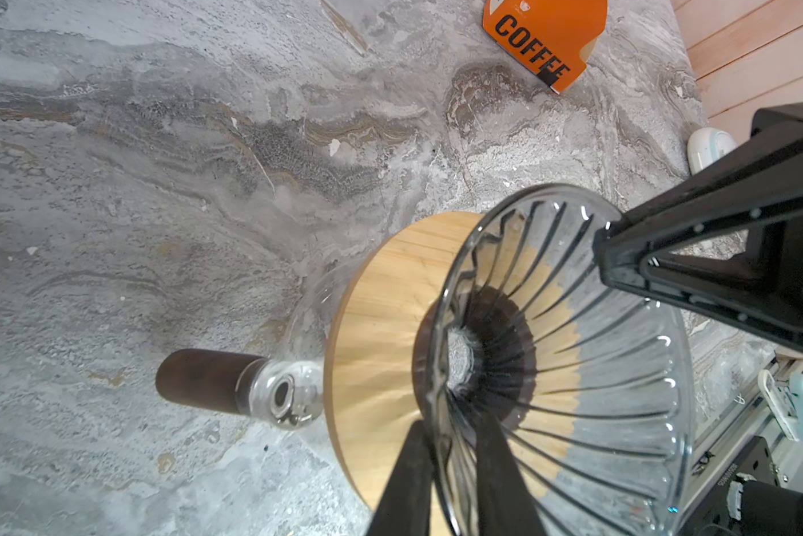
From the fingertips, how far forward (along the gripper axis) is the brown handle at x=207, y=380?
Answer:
49 mm
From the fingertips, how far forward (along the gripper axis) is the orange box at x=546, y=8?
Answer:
325 mm
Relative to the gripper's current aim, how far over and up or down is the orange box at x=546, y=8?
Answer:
88 mm to the right, 90 mm up
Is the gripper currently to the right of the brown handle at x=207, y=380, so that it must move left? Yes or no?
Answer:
Yes
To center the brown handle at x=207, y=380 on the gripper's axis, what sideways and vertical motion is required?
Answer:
96 mm to the left, 34 mm down
